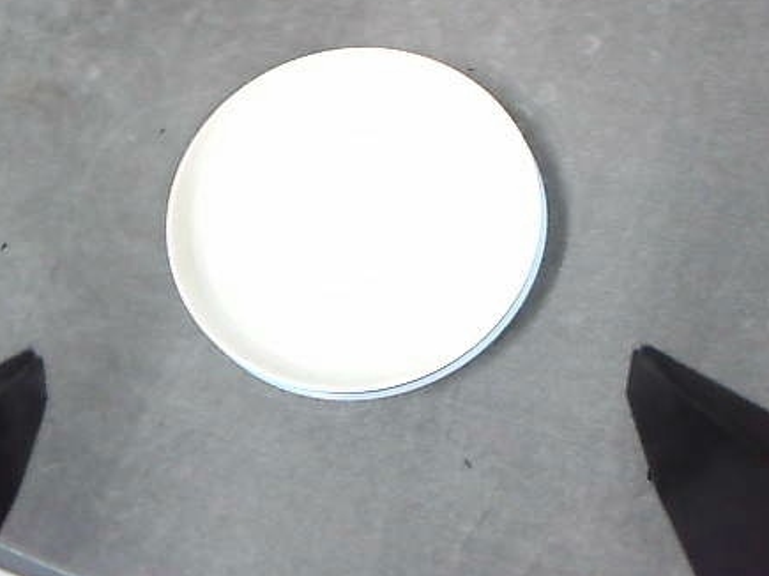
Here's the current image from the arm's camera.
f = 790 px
Q1. Please say whether the white plate at column 356, row 219 lies to the right of the robot's hand. Return JSON.
A1. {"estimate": true}

Q2. Estimate how much forward motion is left before the fingertips draw even with the white plate at column 356, row 219. Give it in cm. No need to be exact. Return JSON.
A2. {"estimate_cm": 31}

